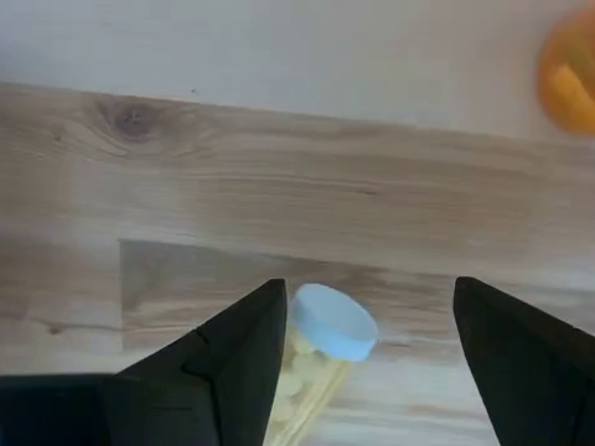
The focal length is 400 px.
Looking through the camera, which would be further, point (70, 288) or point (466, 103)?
point (70, 288)

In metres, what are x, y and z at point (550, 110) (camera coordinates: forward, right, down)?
(0.107, 0.071, -0.032)

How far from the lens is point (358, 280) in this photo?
0.126 metres

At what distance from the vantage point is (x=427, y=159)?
0.115 m

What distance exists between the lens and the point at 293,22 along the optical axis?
0.111 m

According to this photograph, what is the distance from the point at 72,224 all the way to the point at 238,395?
0.299 feet

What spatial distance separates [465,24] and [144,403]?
0.114 meters

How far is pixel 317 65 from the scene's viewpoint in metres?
0.113

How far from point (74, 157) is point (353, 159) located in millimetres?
84

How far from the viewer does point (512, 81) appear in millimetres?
107

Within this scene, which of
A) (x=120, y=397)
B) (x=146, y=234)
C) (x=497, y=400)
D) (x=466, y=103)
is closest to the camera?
(x=120, y=397)

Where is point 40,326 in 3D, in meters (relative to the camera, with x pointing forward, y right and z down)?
(0.142, -0.086, 0.035)

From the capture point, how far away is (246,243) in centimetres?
12.7

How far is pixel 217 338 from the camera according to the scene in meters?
0.073

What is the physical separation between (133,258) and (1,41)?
0.234ft

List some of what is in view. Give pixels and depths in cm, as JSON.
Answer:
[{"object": "yellowish bottle", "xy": [311, 361], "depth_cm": 12.9}]

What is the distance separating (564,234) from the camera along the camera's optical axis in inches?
4.52
